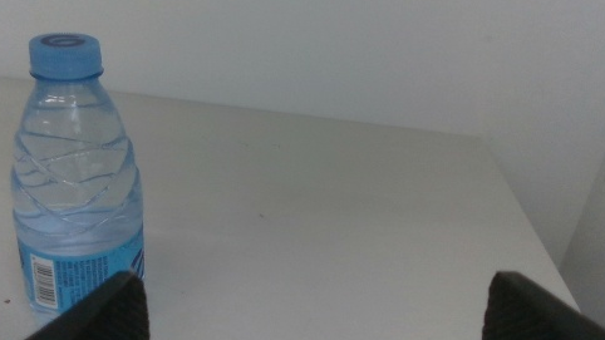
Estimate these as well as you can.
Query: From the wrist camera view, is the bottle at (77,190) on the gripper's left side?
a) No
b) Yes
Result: b
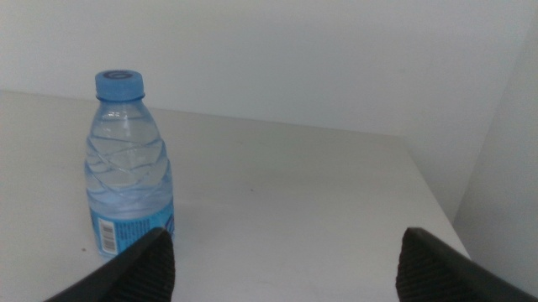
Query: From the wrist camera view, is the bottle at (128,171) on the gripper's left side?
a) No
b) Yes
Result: b
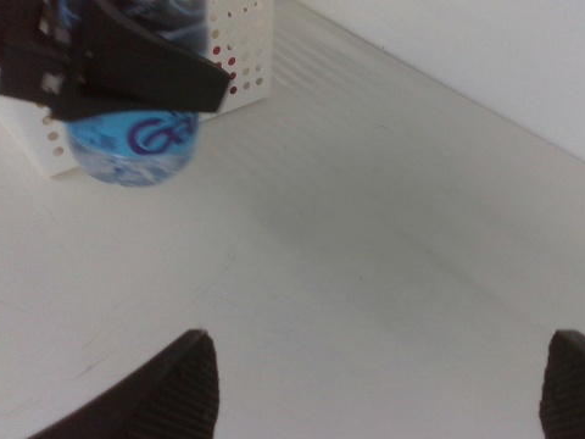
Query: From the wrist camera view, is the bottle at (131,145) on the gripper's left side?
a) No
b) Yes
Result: b
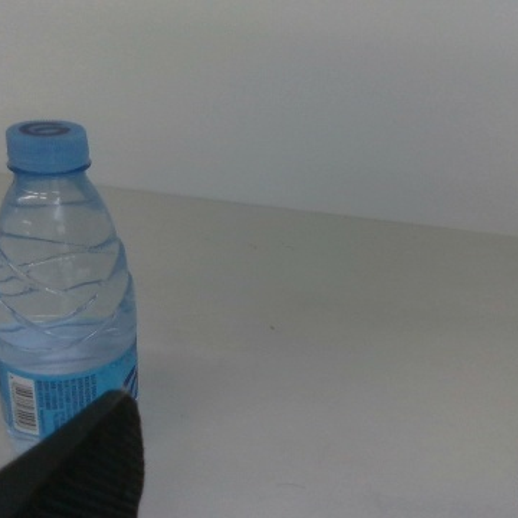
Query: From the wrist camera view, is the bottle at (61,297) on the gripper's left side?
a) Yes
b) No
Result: a
